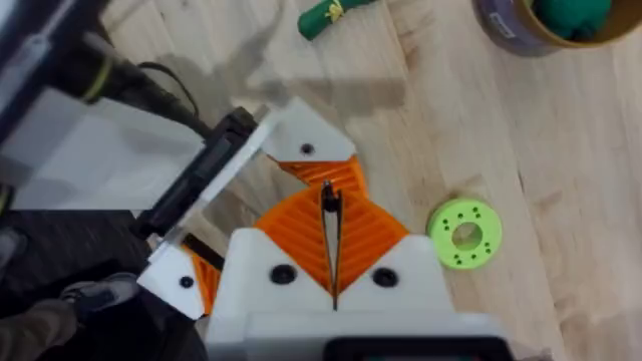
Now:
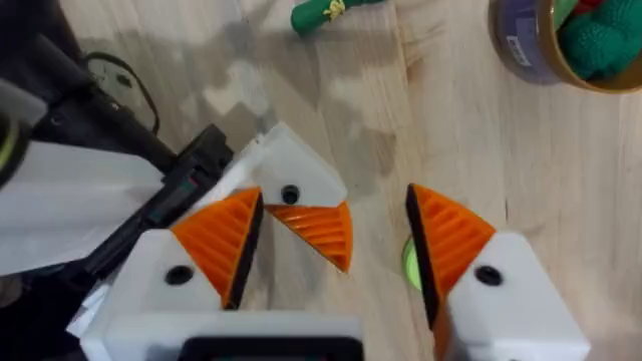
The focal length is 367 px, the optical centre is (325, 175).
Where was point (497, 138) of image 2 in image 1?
[499, 112]
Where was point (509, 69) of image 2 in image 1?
[500, 47]
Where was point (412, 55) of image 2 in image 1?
[409, 44]
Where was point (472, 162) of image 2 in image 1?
[479, 137]
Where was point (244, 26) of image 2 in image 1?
[259, 39]
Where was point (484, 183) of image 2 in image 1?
[493, 155]
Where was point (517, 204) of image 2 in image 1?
[529, 173]
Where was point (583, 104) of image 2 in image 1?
[577, 71]
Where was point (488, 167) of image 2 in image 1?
[495, 140]
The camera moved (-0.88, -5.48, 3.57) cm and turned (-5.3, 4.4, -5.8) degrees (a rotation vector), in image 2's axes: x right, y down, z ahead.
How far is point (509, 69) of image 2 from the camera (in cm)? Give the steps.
In image 1: (500, 47)
Lens distortion: small
Corrected for the turn = (500, 47) rotated by (5.3, -4.4, 5.8) degrees = (485, 30)
Parallax in y = 30 − 69 = -39 px
Pixels from centre = 30 − 175 = -145 px
Depth = (focal length × move down − pixels from centre × move ahead) / parallax = (367 × (-5.48) − (-145) × 3.57) / (-39) = (-2011.16 − (-517.65)) / (-39) = -1493.51 / (-39) = 38.3 cm
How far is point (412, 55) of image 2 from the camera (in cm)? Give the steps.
In image 1: (409, 44)
Lens distortion: small
Corrected for the turn = (409, 44) rotated by (5.3, -4.4, 5.8) degrees = (397, 15)
Parallax in y = 15 − 55 = -40 px
Pixels from centre = 15 − 175 = -160 px
Depth = (focal length × move down − pixels from centre × move ahead) / parallax = (367 × (-5.48) − (-160) × 3.57) / (-40) = (-2011.16 − (-571.2)) / (-40) = -1439.96 / (-40) = 36.0 cm
